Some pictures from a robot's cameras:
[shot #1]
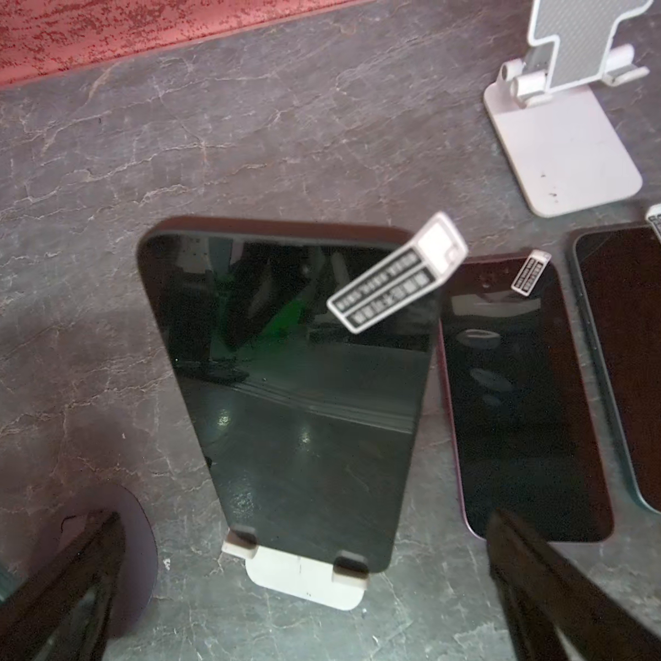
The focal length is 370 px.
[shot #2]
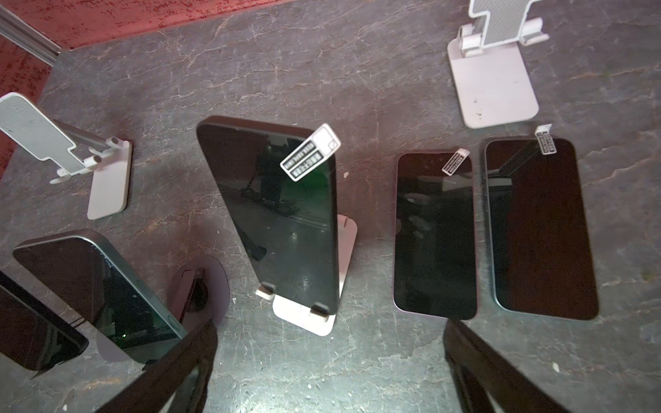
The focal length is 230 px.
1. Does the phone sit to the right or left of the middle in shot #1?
Right
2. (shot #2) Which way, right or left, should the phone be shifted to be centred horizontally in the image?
Left
